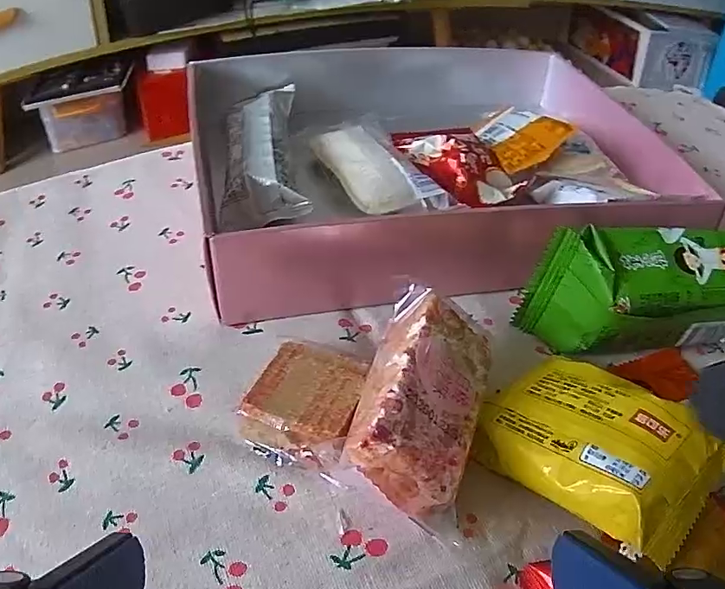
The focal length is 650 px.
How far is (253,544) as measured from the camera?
18.4 cm

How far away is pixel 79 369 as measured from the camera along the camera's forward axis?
0.24 meters

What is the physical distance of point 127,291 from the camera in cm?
27.2

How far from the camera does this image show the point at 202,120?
327mm

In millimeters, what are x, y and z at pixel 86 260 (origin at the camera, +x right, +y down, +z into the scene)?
(-131, -19, 289)

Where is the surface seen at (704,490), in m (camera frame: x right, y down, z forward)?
(0.107, 0.057, 0.173)

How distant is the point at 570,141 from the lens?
1.120ft

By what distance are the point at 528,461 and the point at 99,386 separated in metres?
0.16

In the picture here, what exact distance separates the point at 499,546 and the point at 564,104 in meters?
0.32

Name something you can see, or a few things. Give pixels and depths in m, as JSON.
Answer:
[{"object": "biscuit pack", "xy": [302, 393], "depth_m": 0.204}, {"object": "pink wafer pack", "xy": [423, 406], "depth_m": 0.184}, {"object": "cloth", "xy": [8, 406], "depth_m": 0.222}, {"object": "green pack", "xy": [648, 289], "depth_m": 0.225}, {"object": "yellow pack", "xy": [596, 449], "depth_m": 0.182}, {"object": "pink box", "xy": [380, 272], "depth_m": 0.256}]

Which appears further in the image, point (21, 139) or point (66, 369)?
point (21, 139)

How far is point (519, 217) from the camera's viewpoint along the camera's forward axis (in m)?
0.25

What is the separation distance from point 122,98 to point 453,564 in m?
1.03

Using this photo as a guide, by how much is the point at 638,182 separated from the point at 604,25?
1.22 meters

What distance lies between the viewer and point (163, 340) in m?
0.25

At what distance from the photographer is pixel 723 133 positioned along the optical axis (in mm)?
427

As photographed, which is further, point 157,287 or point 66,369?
point 157,287

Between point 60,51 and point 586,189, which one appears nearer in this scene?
point 586,189
